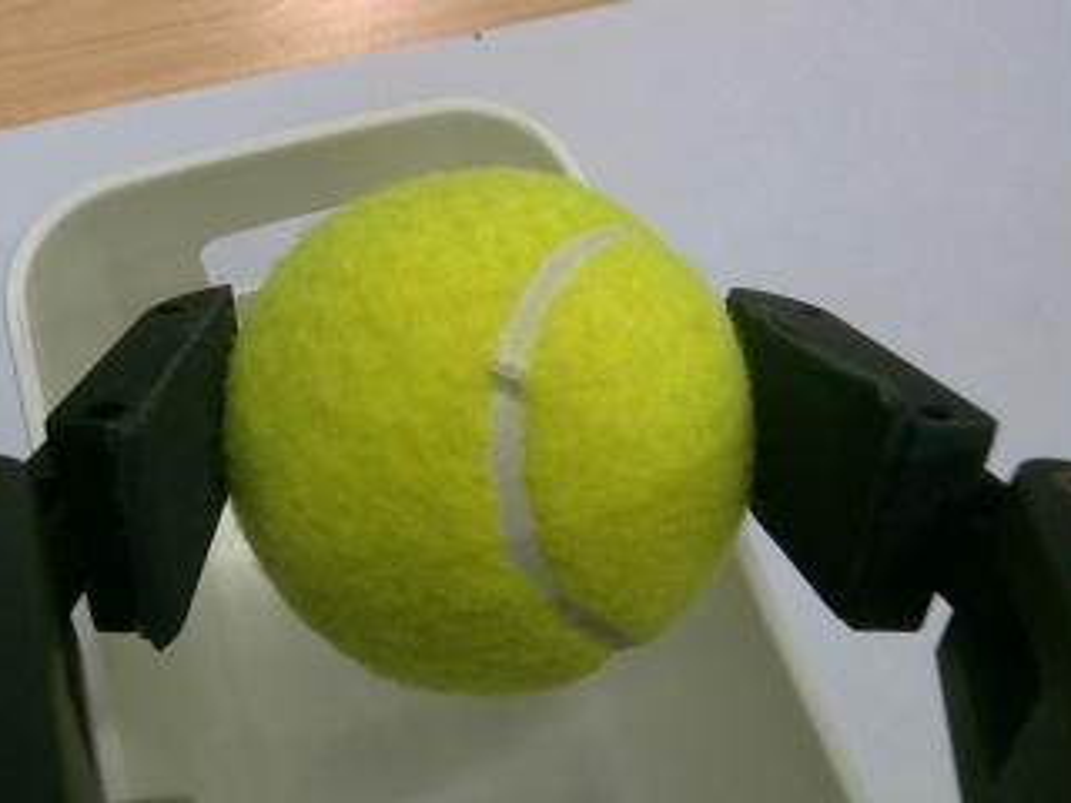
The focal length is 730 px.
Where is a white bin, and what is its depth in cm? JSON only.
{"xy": [242, 717], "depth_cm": 17.7}
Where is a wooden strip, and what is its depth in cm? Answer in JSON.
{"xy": [15, 61], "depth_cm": 27.6}
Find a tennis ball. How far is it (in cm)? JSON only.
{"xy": [486, 413], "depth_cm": 7.6}
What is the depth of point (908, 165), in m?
0.257
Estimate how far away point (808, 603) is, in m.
0.201
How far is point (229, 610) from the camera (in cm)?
18.5
